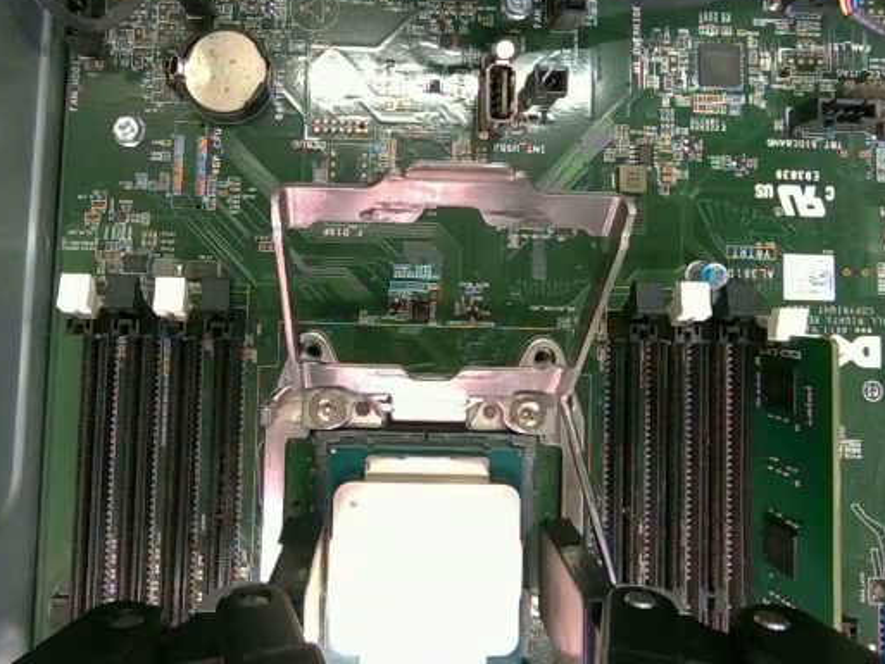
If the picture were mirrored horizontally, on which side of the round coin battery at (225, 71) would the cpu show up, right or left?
left
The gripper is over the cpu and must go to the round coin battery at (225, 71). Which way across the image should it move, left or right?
left
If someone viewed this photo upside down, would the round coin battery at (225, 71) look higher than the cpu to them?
no
